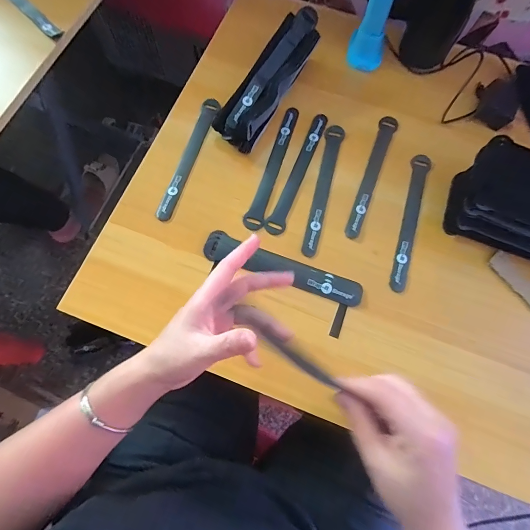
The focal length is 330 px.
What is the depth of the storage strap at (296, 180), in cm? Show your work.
Edge pixels: (319, 114), (271, 234)
Physical size ≈ 17.7 cm
Apparent size = √((319 - 271)² + (234 - 114)²) = 129 px
Depth = focal length · physical size / apparent size = 330 · 17.7 / 129 = 45.3 cm
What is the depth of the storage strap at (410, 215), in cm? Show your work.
Edge pixels: (422, 154), (398, 293)
Physical size ≈ 18.4 cm
Apparent size = √((422 - 398)² + (293 - 154)²) = 141 px
Depth = focal length · physical size / apparent size = 330 · 18.4 / 141 = 43.1 cm
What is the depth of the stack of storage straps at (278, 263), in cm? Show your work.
Edge pixels: (205, 242), (361, 295)
Physical size ≈ 19.9 cm
Apparent size = √((361 - 205)² + (295 - 242)²) = 165 px
Depth = focal length · physical size / apparent size = 330 · 19.9 / 165 = 39.8 cm
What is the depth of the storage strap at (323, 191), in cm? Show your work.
Edge pixels: (336, 125), (305, 256)
Physical size ≈ 18.0 cm
Apparent size = √((336 - 305)² + (256 - 125)²) = 135 px
Depth = focal length · physical size / apparent size = 330 · 18.0 / 135 = 44.0 cm
